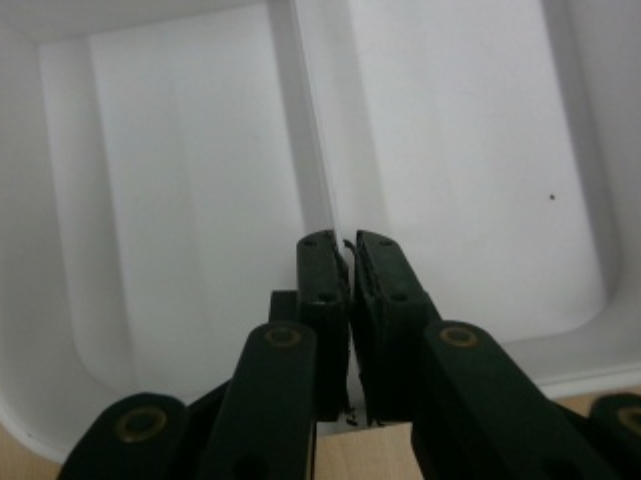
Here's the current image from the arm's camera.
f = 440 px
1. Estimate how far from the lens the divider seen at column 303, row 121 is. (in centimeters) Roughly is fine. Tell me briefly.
It's 18 cm away.
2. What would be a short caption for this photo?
Gripper over an empty divided tray
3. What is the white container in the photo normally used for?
It is normally used for holding and sorting items.
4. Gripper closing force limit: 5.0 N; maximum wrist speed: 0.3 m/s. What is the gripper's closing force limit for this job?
The closing force limit is 5.0 N.
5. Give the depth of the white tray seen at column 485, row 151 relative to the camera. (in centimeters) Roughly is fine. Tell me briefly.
Maybe 18 cm.
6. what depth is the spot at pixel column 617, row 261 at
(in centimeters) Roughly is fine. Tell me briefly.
I'd estimate 18 cm.
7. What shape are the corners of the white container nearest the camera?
They are rounded.
